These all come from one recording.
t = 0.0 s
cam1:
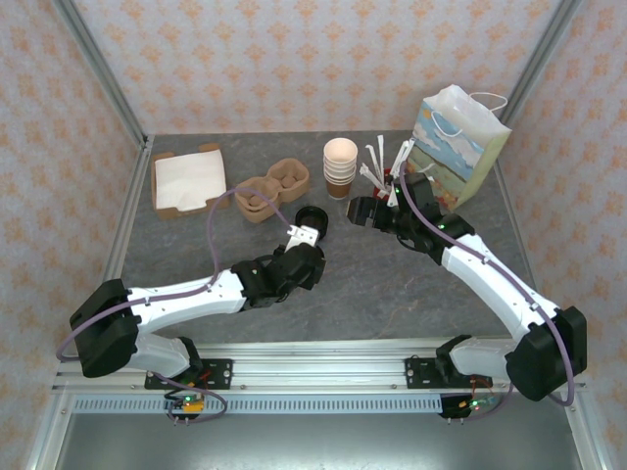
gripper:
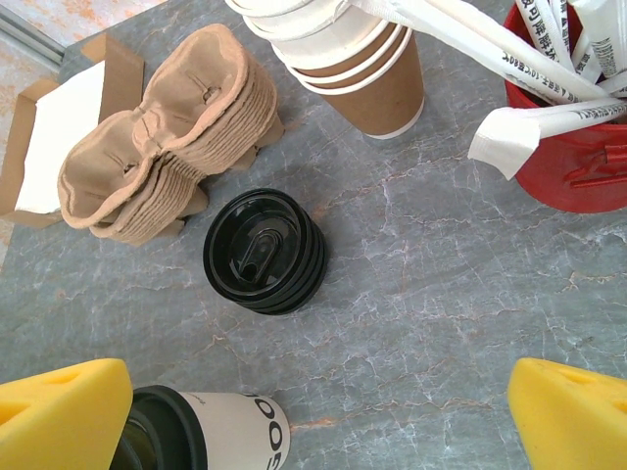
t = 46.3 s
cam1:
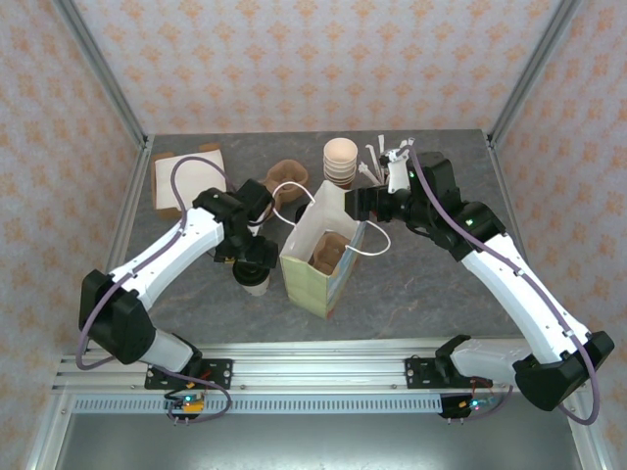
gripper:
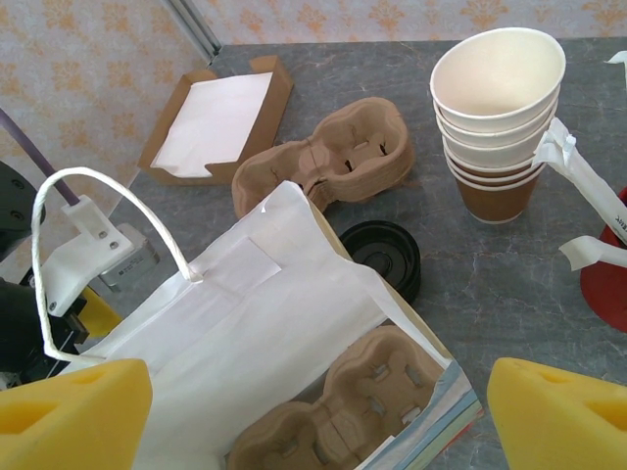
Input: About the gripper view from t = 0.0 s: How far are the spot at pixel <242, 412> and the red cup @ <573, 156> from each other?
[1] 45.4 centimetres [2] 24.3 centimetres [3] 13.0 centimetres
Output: 2
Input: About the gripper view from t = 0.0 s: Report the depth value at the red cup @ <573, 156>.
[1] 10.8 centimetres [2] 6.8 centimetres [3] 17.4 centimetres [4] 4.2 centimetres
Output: 3
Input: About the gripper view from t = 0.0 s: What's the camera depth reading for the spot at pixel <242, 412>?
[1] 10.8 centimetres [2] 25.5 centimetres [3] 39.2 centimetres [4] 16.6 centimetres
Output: 2
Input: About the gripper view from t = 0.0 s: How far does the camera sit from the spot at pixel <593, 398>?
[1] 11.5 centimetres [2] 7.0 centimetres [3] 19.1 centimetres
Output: 2
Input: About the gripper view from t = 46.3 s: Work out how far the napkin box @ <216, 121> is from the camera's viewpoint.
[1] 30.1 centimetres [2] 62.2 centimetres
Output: 2
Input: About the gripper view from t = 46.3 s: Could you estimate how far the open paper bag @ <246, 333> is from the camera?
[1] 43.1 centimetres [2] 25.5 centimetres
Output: 2
